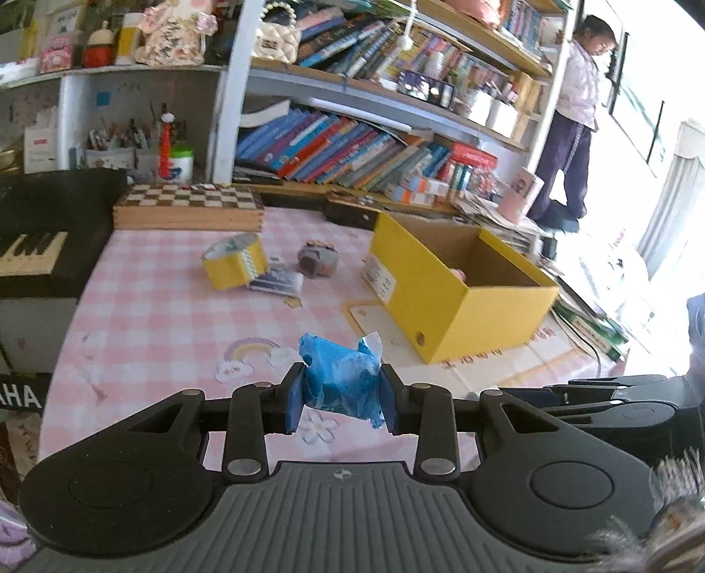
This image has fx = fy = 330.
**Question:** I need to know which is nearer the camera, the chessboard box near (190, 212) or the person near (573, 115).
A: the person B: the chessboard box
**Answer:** B: the chessboard box

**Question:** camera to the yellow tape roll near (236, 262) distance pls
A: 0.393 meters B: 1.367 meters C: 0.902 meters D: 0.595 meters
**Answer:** A: 0.393 meters

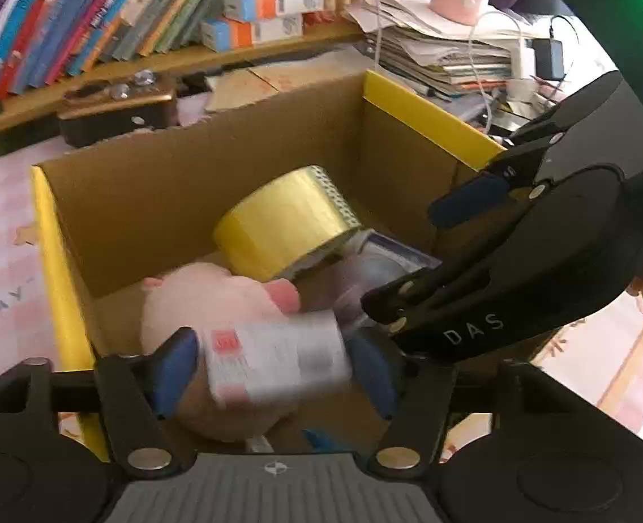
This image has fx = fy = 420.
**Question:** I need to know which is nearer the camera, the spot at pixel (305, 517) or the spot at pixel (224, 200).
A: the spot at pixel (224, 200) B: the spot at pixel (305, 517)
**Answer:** B: the spot at pixel (305, 517)

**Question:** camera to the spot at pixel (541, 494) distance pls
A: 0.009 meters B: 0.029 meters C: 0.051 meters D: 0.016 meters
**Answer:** C: 0.051 meters

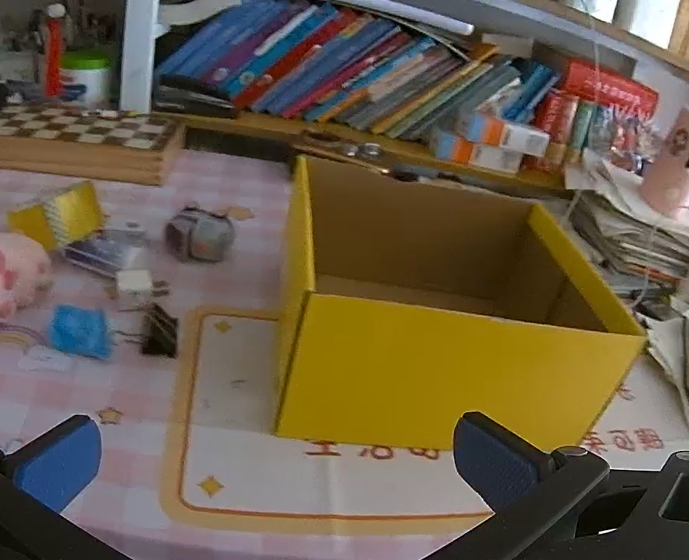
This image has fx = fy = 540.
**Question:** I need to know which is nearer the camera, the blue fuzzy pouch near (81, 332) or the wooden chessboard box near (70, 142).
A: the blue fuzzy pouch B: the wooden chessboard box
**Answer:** A: the blue fuzzy pouch

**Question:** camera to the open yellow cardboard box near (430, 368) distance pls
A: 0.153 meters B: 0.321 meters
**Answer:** B: 0.321 meters

